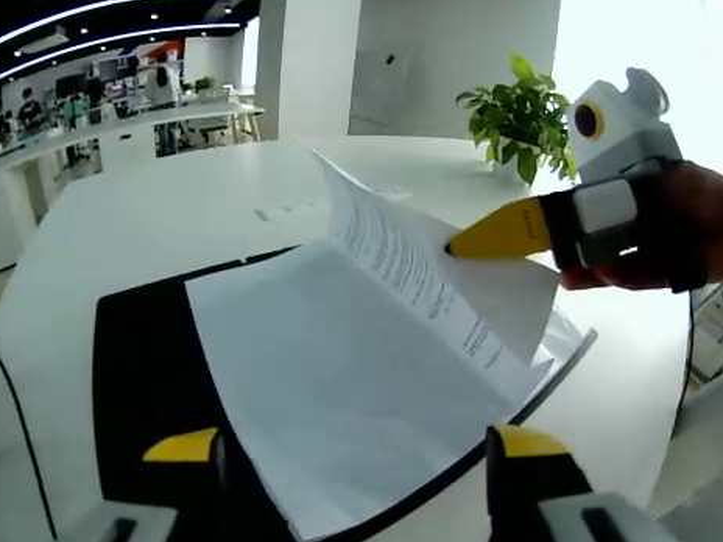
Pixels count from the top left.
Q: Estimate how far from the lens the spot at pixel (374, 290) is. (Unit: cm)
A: about 33.8cm
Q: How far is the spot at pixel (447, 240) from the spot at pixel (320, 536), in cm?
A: about 17.9cm
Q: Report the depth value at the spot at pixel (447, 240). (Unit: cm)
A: about 15.3cm
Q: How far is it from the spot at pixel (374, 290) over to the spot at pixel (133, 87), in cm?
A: about 509.8cm
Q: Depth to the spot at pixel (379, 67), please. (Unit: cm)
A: about 303.4cm
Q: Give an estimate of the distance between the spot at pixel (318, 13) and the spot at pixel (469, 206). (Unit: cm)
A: about 265.0cm
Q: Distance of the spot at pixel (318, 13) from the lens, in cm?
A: about 215.8cm
